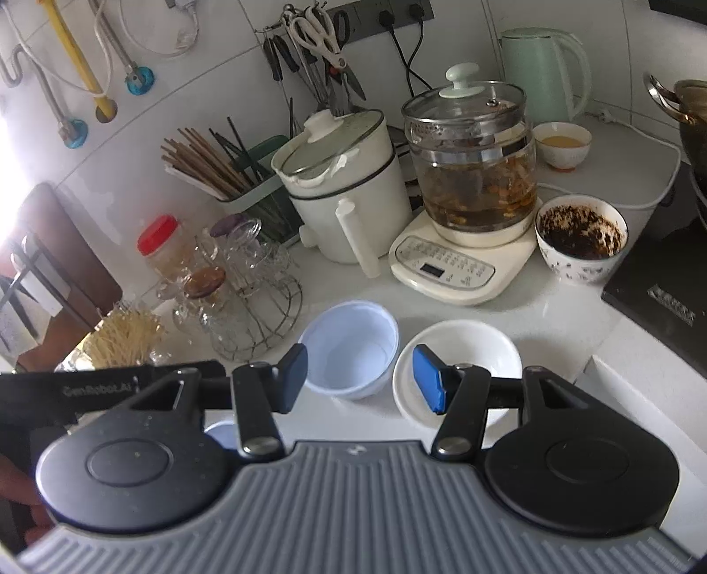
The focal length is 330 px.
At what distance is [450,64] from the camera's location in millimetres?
668

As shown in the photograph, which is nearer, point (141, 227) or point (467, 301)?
point (467, 301)

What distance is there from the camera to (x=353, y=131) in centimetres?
38.9

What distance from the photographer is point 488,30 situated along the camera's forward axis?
0.66 meters

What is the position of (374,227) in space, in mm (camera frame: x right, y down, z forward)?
(21, -63, 442)

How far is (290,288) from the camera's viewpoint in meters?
0.51

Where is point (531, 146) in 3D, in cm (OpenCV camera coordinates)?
(19.3, -14.2, 30.9)

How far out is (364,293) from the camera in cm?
45.3

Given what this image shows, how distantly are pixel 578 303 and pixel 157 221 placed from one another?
0.67 m

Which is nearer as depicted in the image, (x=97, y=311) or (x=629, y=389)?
(x=629, y=389)

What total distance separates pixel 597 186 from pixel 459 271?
32.3 cm

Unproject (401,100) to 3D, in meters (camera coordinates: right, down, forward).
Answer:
(0.098, -0.395, 0.669)

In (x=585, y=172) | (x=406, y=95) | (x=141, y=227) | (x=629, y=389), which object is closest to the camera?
(x=629, y=389)

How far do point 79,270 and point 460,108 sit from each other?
664 mm

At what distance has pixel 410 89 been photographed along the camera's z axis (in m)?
0.66

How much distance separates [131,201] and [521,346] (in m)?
0.67

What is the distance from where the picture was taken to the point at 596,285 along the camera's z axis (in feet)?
1.06

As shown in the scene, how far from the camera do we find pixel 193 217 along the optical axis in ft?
1.82

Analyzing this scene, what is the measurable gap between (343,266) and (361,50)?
458mm

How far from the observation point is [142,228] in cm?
53.7

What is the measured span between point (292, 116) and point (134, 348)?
0.47 m

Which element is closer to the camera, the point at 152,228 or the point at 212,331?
the point at 212,331

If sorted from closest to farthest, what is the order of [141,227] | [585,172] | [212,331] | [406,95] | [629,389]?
1. [629,389]
2. [212,331]
3. [585,172]
4. [141,227]
5. [406,95]
